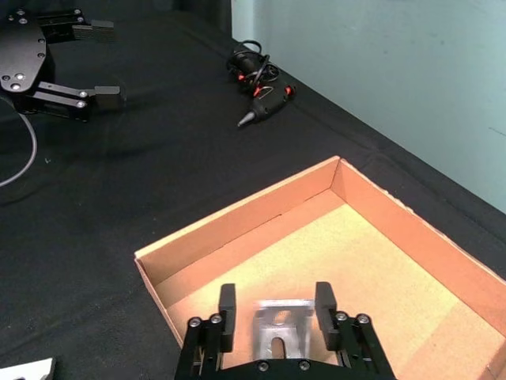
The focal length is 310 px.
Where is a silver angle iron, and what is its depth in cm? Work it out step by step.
Pixel: (279, 334)
Opposite edges: (254, 329), (309, 329)
Span in the image = 309 − 254 = 55 px
Physical span ≈ 3.8 cm
Depth = focal length × physical span / span in the image = 310 × 3.8 / 55 = 21.4 cm
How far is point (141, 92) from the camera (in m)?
0.428
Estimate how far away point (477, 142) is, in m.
0.560
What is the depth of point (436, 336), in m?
0.222
